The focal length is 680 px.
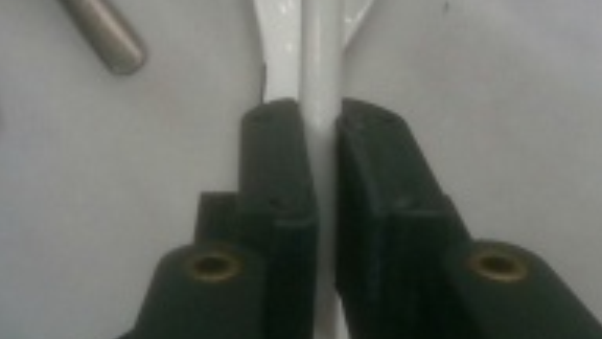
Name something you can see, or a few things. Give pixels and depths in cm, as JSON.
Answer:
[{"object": "white table", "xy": [594, 202], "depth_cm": 18.6}]

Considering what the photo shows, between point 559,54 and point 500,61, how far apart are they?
0.056ft

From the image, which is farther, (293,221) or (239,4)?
(239,4)

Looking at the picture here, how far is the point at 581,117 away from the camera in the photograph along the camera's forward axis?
0.637 feet

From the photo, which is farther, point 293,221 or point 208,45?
point 208,45

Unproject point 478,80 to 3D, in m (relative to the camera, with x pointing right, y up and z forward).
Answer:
(0.051, 0.026, 0.199)

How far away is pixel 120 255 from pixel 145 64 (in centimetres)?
5.8

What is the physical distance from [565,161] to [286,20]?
0.086 metres

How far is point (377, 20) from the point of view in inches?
8.12

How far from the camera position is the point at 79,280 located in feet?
0.605

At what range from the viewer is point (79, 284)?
0.604ft

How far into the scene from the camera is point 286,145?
8.0 centimetres

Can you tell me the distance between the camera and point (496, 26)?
8.03 inches

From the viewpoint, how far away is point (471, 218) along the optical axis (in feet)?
0.611

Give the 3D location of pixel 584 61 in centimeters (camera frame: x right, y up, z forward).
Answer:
(8.1, 3.1, 20.0)

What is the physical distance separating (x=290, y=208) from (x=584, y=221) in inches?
5.47

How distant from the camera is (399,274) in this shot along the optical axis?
0.228 ft
